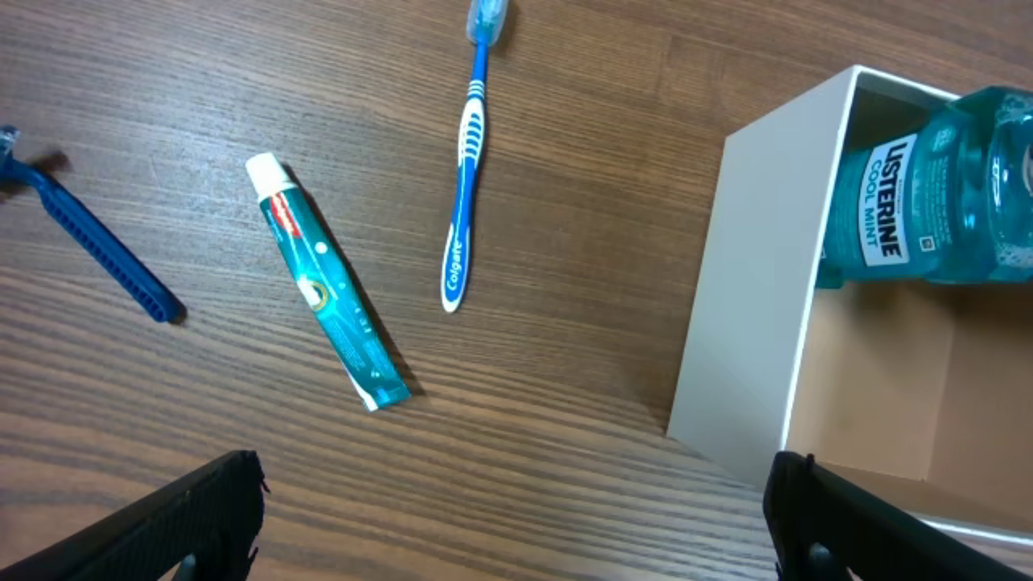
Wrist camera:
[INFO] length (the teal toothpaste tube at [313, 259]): 14 cm
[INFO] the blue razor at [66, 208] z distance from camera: 26 cm
